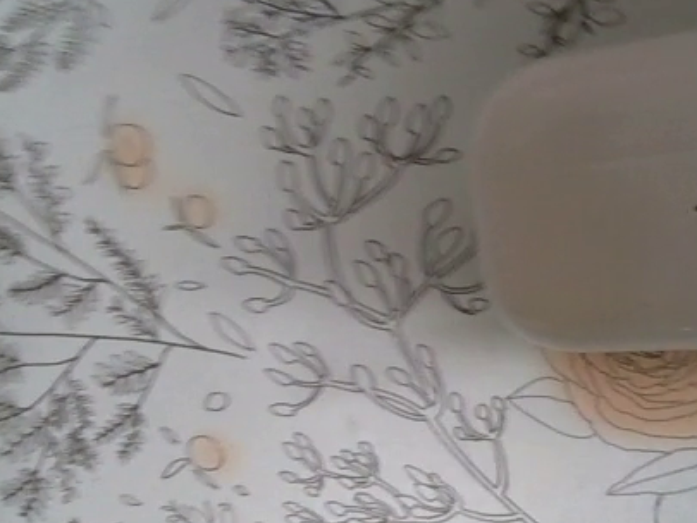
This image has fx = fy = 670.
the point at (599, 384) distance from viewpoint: 5 in
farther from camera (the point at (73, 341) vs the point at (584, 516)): the point at (73, 341)
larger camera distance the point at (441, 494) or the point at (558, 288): the point at (441, 494)
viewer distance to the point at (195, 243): 5 in
